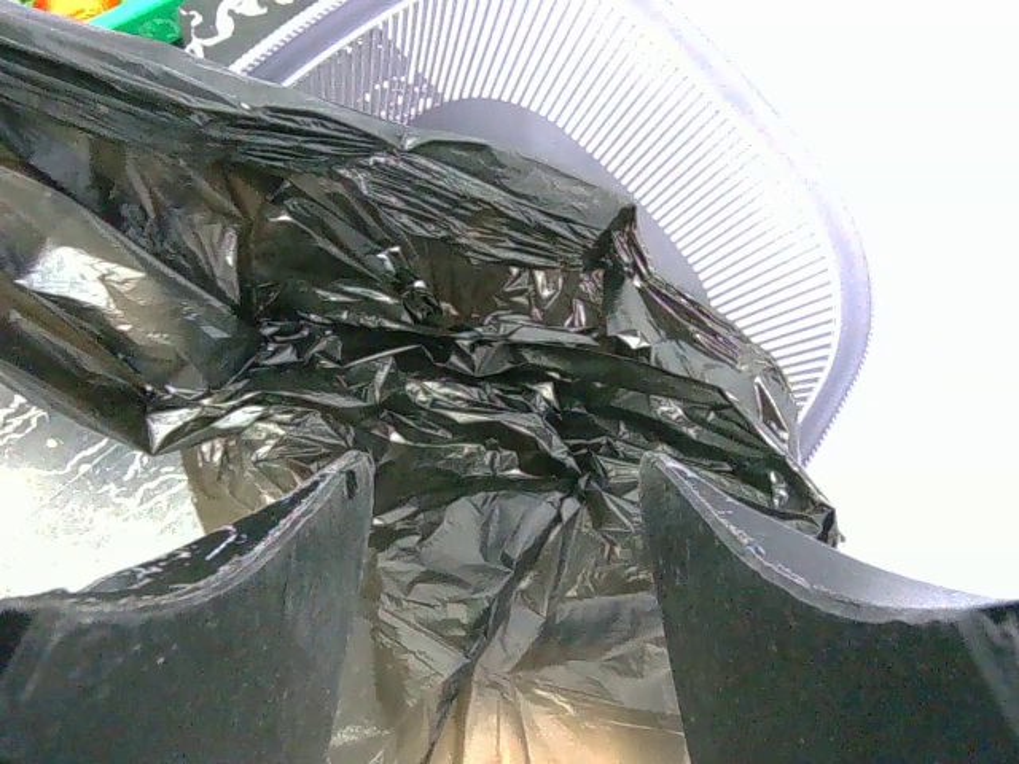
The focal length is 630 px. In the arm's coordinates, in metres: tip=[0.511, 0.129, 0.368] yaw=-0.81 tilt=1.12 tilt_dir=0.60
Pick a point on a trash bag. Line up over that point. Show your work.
Trash bag: at (214, 287)
Where the gripper would land: (470, 481)
Gap right in the picture ≈ -0.076 m
Gap up in the picture ≈ 0.055 m
Picture right, in the arm's axes = (cos(yaw), sin(yaw)) = (cos(-0.81), sin(-0.81)) = (0.689, -0.724)
Picture up, in the arm's axes = (-sin(yaw), cos(yaw)) = (0.724, 0.689)
Move = gap right · picture right + gap up · picture up = -0.076 · (0.689, -0.724) + 0.055 · (0.724, 0.689) = (-0.013, 0.093) m
Goal = tip + move = (0.511, 0.129) + (-0.013, 0.093) = (0.498, 0.222) m
Length of the move = √((-0.013)² + 0.093²) = 0.094 m
Lined up already (within 0.02 m)? 0.094 ≥ 0.02, so no
